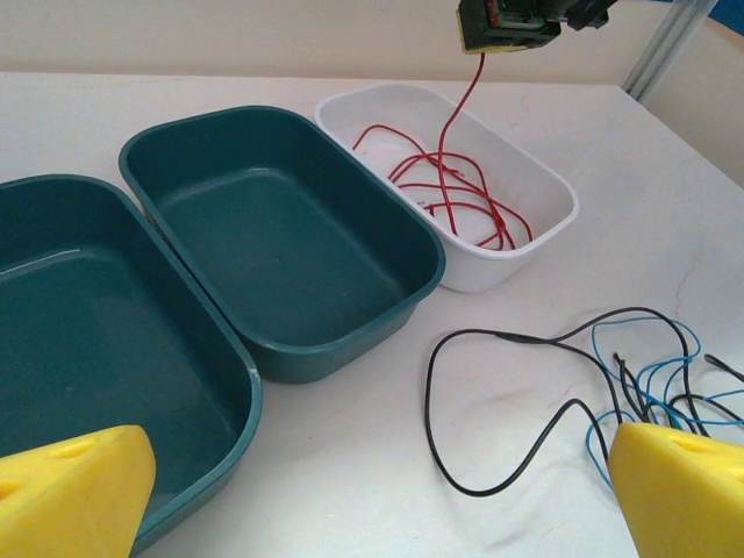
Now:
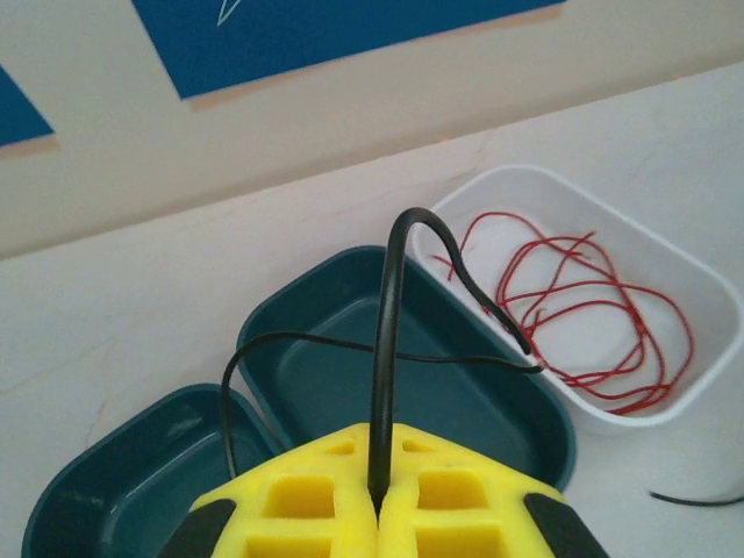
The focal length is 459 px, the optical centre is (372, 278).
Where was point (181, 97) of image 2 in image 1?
out of view
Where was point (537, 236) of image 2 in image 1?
[420, 152]
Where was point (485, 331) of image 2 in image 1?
[375, 179]
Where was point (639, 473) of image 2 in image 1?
[492, 322]
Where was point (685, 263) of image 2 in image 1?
[537, 167]
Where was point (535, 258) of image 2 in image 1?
[418, 169]
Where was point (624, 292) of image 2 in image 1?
[492, 204]
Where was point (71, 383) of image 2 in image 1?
out of view
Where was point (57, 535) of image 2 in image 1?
out of view
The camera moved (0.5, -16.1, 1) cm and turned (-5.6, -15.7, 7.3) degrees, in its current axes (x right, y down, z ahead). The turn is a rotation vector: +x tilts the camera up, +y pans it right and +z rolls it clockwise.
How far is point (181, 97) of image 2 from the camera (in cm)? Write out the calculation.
In image 1: out of view, so can't triangulate
Depth ≈ 44.8 cm
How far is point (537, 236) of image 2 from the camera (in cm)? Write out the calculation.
In image 1: (420, 152)
Lens distortion: small
Corrected for the turn = (420, 152) rotated by (5.6, 15.7, -7.3) degrees = (536, 78)
Parallax in y = 78 − 236 = -158 px
Pixels from centre = 78 − 278 = -200 px
Depth = (focal length × move down − pixels from centre × move ahead) ÷ parallax = (459 × (-16.1) − (-200) × 1) ÷ (-158) = (-7389.9 − (-200)) ÷ (-158) = -7189.9 ÷ (-158) = 45.5 cm
